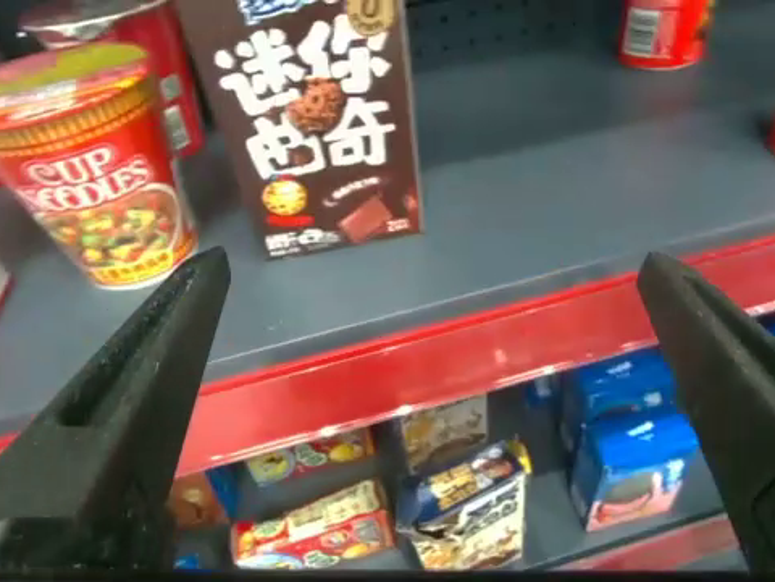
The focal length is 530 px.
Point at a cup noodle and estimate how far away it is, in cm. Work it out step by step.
Position in the image: (78, 162)
Edges: (32, 214), (158, 87)
Apparent span = √((158 - 32)² + (214 - 87)²) = 179 px
Actual span ≈ 8.2 cm
Depth = focal length · actual span / apparent span = 530 · 8.2 / 179 = 24.3 cm
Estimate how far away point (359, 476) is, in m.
0.613
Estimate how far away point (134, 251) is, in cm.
26.4
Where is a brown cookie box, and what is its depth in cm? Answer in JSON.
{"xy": [317, 123], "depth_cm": 23.5}
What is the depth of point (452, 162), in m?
0.340
